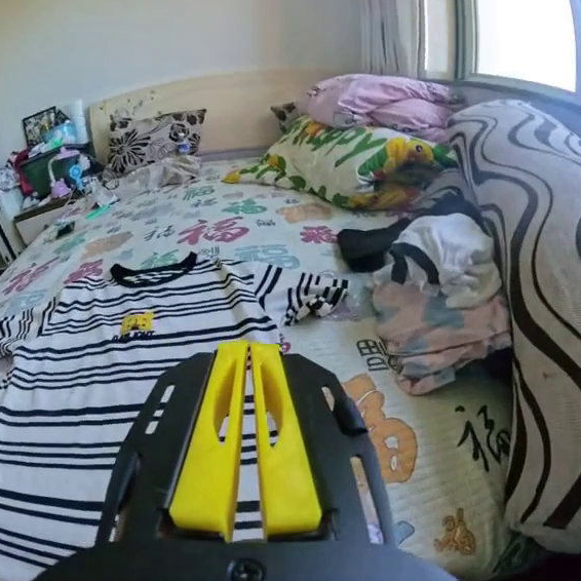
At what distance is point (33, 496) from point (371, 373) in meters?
0.456

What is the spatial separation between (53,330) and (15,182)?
5.439ft

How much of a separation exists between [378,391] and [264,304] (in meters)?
0.227

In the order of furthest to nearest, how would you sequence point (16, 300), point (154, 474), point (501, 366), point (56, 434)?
point (16, 300), point (501, 366), point (56, 434), point (154, 474)

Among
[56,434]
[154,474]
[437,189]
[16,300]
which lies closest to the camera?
[154,474]

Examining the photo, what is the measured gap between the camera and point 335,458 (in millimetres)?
67

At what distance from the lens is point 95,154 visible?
4.857 feet

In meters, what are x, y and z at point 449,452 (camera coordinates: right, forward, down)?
(0.186, 0.267, 0.169)

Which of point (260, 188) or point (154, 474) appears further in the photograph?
point (260, 188)

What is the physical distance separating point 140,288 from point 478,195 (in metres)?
0.639

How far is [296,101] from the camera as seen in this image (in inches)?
61.64

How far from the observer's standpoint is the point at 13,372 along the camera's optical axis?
0.314 meters

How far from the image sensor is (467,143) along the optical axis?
1.661 ft

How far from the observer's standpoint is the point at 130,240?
73.5 centimetres

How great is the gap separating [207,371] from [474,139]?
63.9 cm

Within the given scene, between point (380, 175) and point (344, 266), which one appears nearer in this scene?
point (344, 266)

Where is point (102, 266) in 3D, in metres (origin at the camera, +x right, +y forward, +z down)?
(-0.454, 0.619, -0.078)

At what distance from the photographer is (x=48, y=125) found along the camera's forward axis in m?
1.277

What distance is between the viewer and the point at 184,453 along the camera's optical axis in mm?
63

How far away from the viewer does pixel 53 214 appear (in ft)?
4.088

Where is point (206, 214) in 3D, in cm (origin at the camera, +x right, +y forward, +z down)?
(-24.6, 85.3, -23.9)

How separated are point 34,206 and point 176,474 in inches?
78.71

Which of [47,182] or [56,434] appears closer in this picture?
[56,434]
